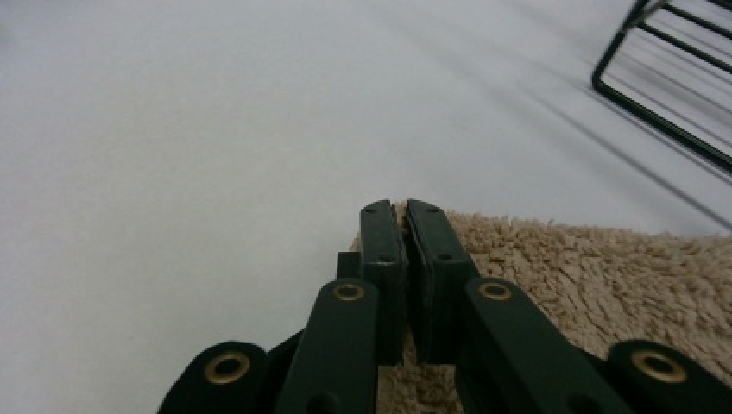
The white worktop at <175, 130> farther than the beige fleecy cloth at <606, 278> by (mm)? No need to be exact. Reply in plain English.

63 mm more distance.

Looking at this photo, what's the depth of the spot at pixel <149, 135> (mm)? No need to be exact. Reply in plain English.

Close to 161 mm.

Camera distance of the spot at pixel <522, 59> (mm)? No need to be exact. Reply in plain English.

The spot at pixel <522, 59> sits about 183 mm away.

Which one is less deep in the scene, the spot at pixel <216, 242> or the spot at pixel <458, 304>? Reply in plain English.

Should be the spot at pixel <458, 304>.

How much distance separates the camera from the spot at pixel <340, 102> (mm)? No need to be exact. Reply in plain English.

Estimated at 170 mm.

